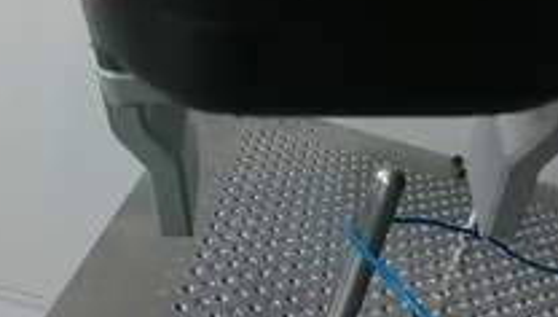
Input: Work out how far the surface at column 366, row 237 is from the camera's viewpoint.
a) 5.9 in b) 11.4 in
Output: b)
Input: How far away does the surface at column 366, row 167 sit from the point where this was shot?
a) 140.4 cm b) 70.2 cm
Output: b)
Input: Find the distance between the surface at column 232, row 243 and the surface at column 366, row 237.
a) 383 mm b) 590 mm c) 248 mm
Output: c)
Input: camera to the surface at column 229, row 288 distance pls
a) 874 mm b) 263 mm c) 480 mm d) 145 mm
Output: c)
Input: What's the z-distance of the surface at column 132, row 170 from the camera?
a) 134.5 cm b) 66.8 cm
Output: a)
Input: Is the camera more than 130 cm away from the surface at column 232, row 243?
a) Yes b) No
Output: b)
